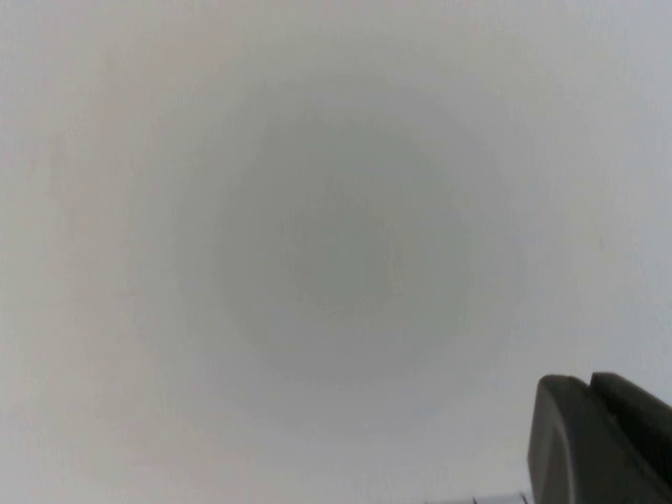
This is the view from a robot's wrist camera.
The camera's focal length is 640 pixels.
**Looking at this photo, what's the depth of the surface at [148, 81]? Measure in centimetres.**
It's 61.7 cm away.

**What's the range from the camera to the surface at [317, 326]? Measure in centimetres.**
66.1 cm from the camera.

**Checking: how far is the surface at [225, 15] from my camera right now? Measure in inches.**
23.7 in from the camera.

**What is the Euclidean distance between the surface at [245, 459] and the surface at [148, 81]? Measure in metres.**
I'd say 0.396 m.

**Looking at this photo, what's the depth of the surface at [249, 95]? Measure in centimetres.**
It's roughly 62.0 cm from the lens.

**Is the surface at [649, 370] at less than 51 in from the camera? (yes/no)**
yes

